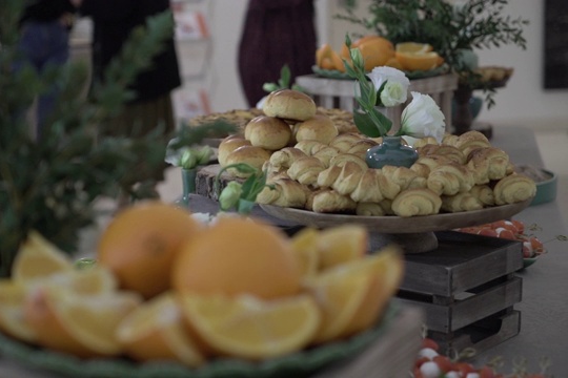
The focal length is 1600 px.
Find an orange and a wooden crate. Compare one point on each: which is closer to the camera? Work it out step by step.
Orange: at (252, 323), depth ≈ 113.8 cm
Wooden crate: at (347, 92), depth ≈ 285.7 cm
Comparison: 113.8 < 285.7
Closer: orange
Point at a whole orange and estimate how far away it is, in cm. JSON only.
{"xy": [238, 261], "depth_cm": 116.0}
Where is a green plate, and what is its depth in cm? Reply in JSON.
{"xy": [408, 74], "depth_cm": 280.5}
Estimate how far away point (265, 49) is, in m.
3.925
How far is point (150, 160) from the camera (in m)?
1.263
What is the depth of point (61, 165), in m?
1.244
